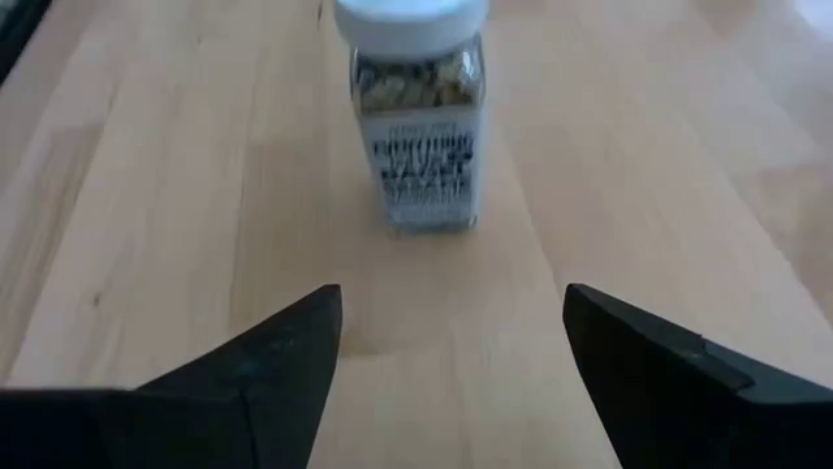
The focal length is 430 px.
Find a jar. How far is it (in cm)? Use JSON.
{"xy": [415, 130], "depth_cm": 13.4}
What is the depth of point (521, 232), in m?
0.194
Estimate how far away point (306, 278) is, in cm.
19.3
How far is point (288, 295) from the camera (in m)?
0.190
